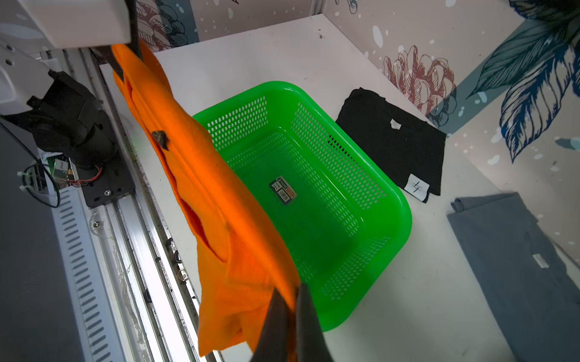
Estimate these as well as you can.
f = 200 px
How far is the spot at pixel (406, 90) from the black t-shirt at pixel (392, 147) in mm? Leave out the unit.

241

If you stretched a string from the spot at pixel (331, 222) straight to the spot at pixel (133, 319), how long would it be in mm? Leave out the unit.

352

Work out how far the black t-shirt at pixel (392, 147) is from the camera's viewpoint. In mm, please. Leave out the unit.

528

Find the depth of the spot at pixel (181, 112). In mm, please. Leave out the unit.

99

